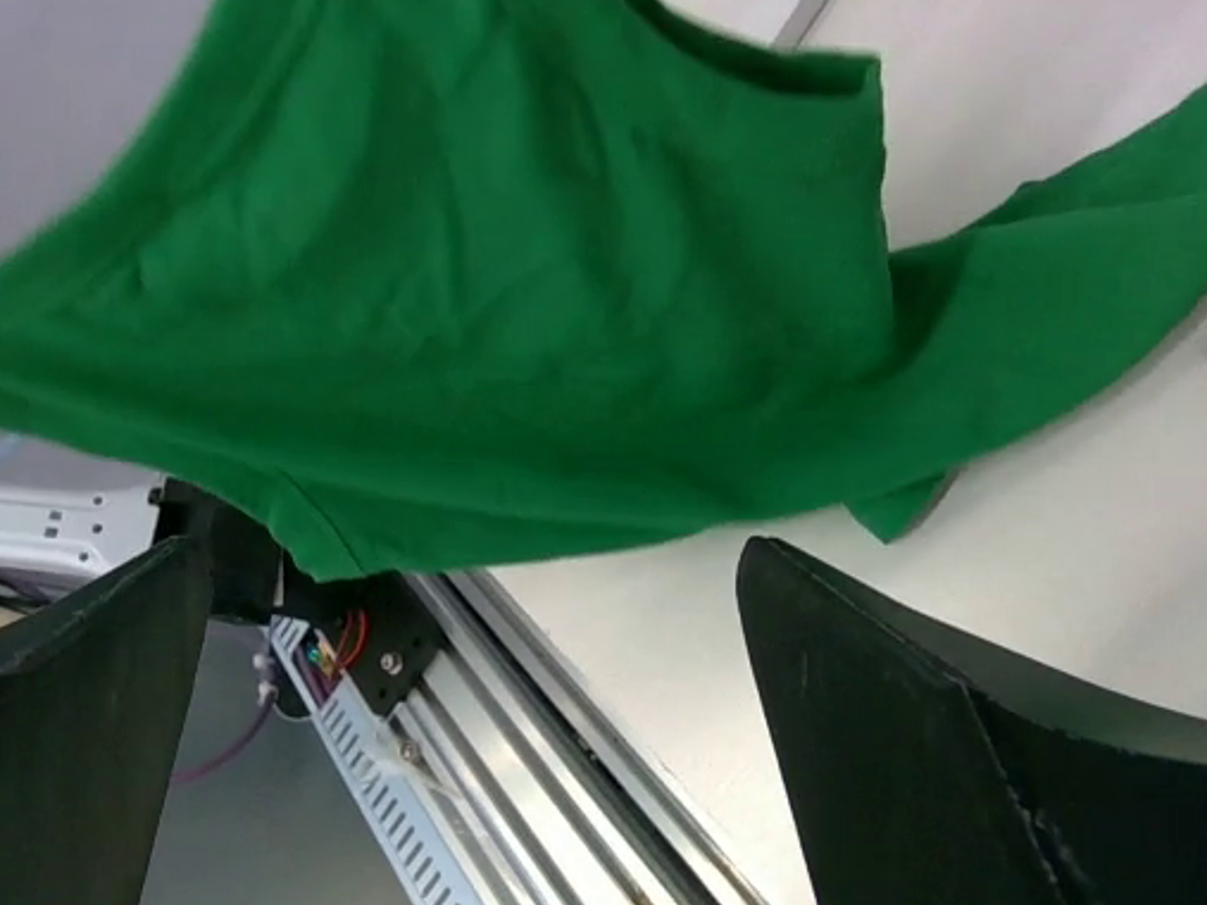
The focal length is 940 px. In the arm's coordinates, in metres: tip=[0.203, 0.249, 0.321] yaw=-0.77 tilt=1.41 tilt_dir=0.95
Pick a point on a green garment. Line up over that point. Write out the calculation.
Green garment: pixel (477, 263)
Spot straight below the gripper: (1017, 762)
Offset right in the image ≈ -0.057 m
Offset up in the image ≈ 0.125 m
Image right, in the arm's axes = (cos(yaw), sin(yaw)) = (cos(-0.77), sin(-0.77)) = (0.718, -0.696)
Image up, in the arm's axes = (-sin(yaw), cos(yaw)) = (0.696, 0.718)
Move = offset right · image right + offset up · image up = -0.057 · (0.718, -0.696) + 0.125 · (0.696, 0.718) = (0.046, 0.129) m
New position = tip + move = (0.203, 0.249) + (0.046, 0.129) = (0.249, 0.378) m
Distance to move = √(0.046² + 0.129²) = 0.137 m
Already lined up (within 0.02 m)? 0.137 ≥ 0.02, so no
